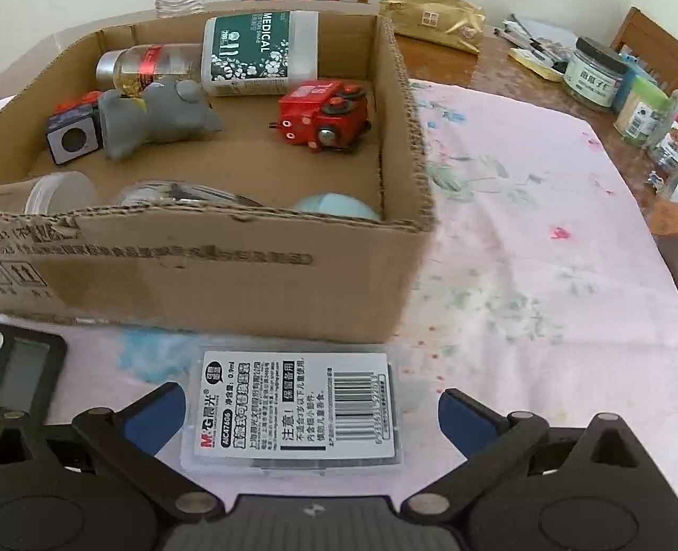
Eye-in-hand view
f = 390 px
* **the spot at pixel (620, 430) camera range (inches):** 3
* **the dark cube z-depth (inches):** 8
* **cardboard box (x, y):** (157, 273)
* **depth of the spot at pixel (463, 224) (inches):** 9
